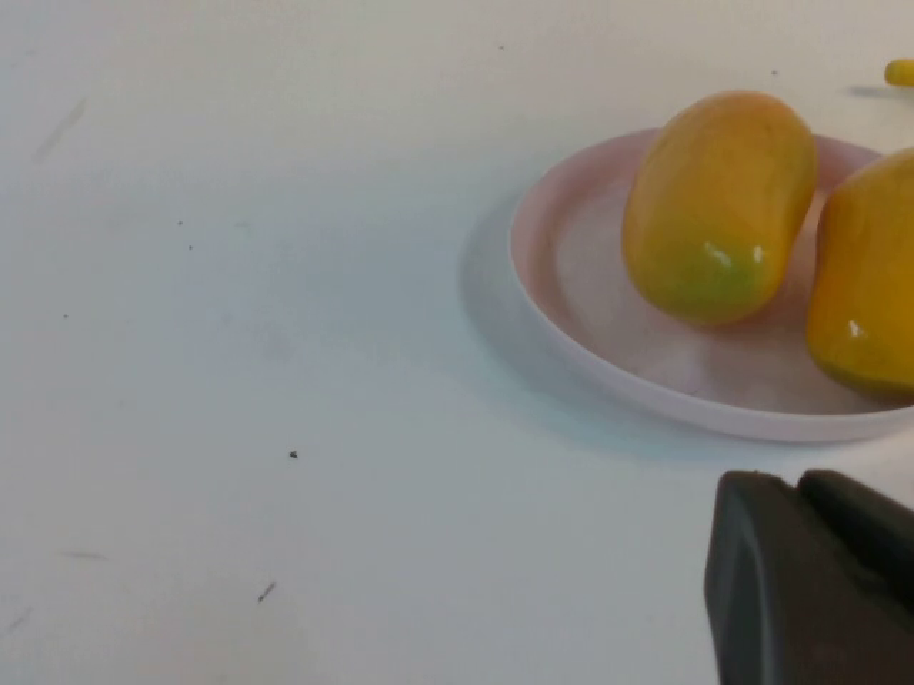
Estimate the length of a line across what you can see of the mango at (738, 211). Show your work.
Real span ≈ 6.2 cm
Opposite edges: (636, 174), (797, 233)
Span in the image = √((797 - 636)² + (233 - 174)²) = 171 px
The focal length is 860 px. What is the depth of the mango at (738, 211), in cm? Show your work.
Distance = focal length × real span / span in the image = 860 × 6.2 / 171 = 31.2 cm
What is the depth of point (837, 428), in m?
0.267
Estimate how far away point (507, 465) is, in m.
0.282
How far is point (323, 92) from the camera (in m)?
0.489
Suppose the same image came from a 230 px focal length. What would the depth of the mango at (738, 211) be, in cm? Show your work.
Distance = focal length × real span / span in the image = 230 × 6.2 / 171 = 8.3 cm
